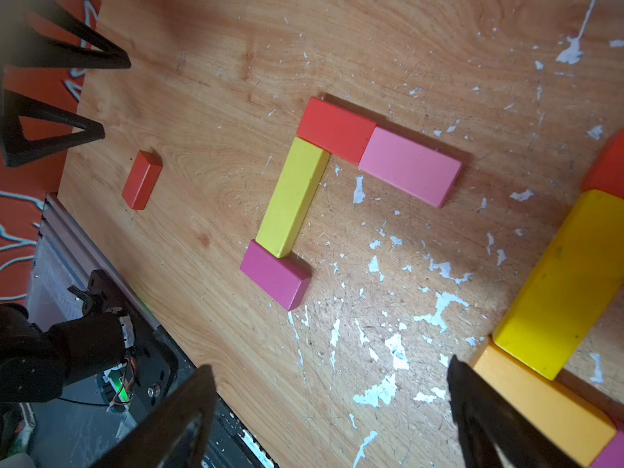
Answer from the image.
The Euclidean distance from the gripper fingertips to the red block at <330, 127> is 0.156 m.
The pink block at <416, 169> lies ahead of the gripper tips, along the gripper axis, by 0.103 m.
To center on the pink block at <416, 169>, the arm must translate right.
